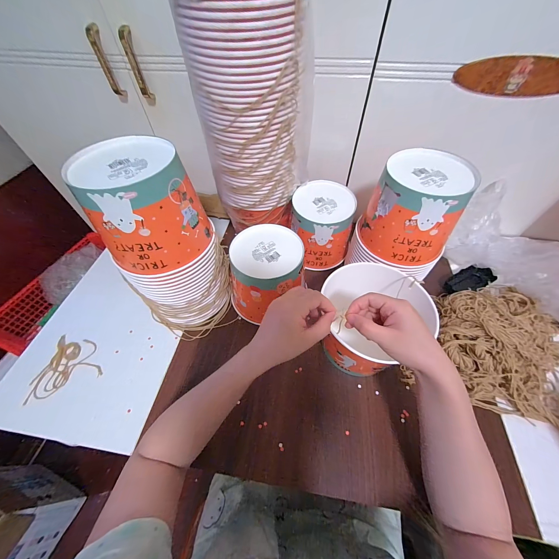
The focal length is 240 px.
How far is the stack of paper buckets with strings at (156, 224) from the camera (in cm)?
39.0
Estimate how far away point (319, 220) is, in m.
0.474
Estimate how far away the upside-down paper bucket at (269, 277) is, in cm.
46.7
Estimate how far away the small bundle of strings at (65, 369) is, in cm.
43.7
